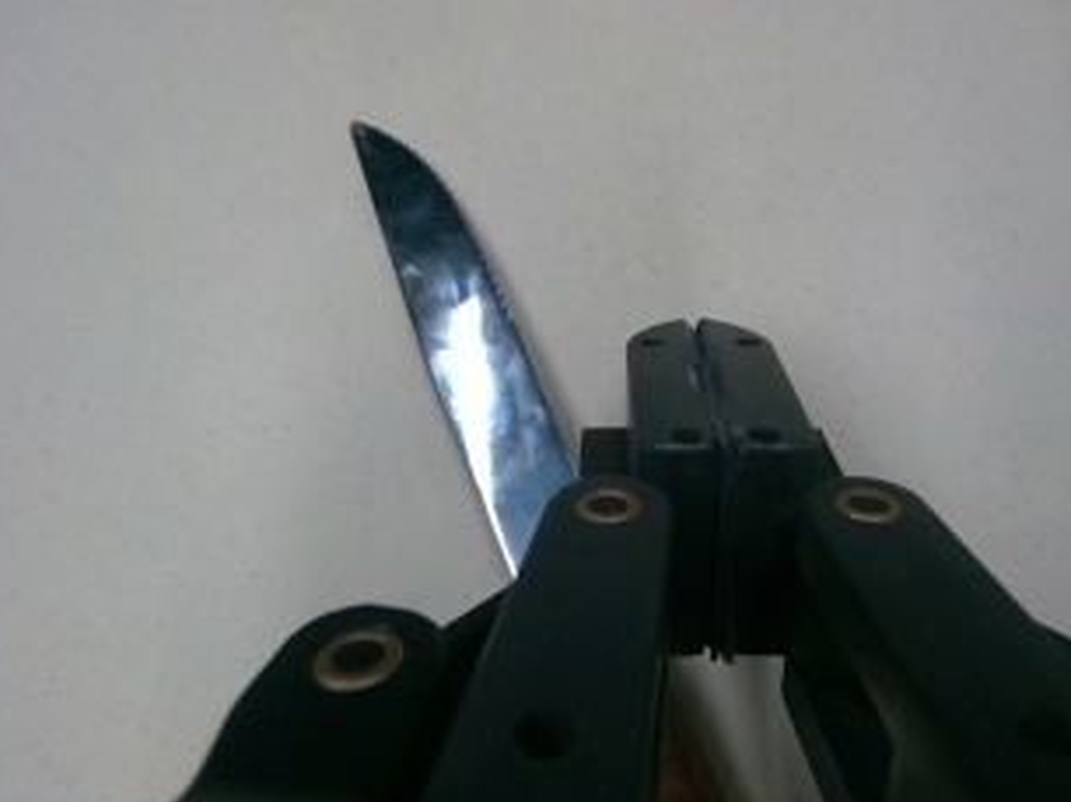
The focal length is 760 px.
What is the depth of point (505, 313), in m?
0.119
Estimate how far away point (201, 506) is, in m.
0.116
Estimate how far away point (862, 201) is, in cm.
11.8
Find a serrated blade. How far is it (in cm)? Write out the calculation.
Position in the image: (470, 344)
Edge pixels: (420, 352), (507, 317)
Size in pixels = sqrt((507 - 420)^2 + (352 - 317)^2) = 94 px
Actual size ≈ 1.5 cm
Depth = focal length * actual size / size in pixels = 760 * 1.5 / 94 = 12.1 cm
